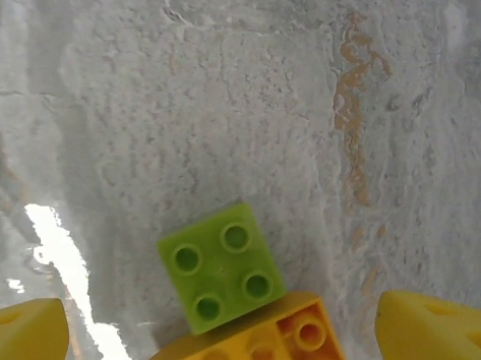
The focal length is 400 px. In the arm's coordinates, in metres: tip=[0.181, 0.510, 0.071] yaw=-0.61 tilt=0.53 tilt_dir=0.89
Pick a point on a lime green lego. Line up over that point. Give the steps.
Lime green lego: at (219, 262)
Spot straight below the gripper: (217, 285)
Gap right in the picture ≈ 0.000 m
Gap up in the picture ≈ 0.006 m
Picture right, in the arm's axes = (cos(yaw), sin(yaw)) = (cos(-0.61), sin(-0.61)) = (0.820, -0.573)
Picture up, in the arm's axes = (-sin(yaw), cos(yaw)) = (0.573, 0.820)
Move = gap right × picture right + gap up × picture up = 0.000 × (0.820, -0.573) + 0.006 × (0.573, 0.820) = (0.003, 0.005) m
New position = tip + move = (0.181, 0.510) + (0.003, 0.005) = (0.184, 0.515) m
Distance to move = √(0.003² + 0.005²) = 0.006 m
Lined up already (within 0.02 m)? 0.006 < 0.02, so yes
